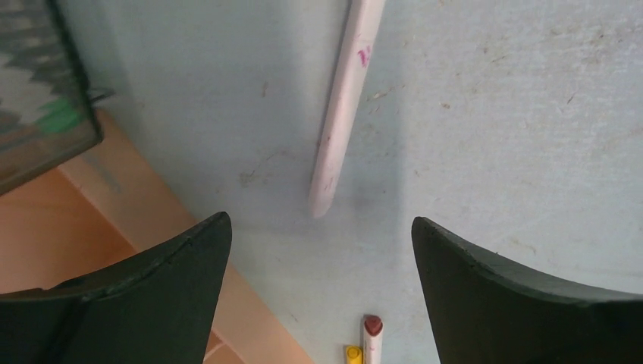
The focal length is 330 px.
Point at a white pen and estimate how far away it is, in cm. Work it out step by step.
Position in the image: (343, 114)
Edges: (328, 103), (356, 110)
Size in the image = √((356 − 328)² + (110 − 103)²) = 29 px
Physical size ≈ 1.3 cm
Depth = focal length × physical size / size in the image = 330 × 1.3 / 29 = 14.8 cm
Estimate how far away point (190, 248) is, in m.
0.10
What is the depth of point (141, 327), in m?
0.08
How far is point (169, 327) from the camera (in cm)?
9.1
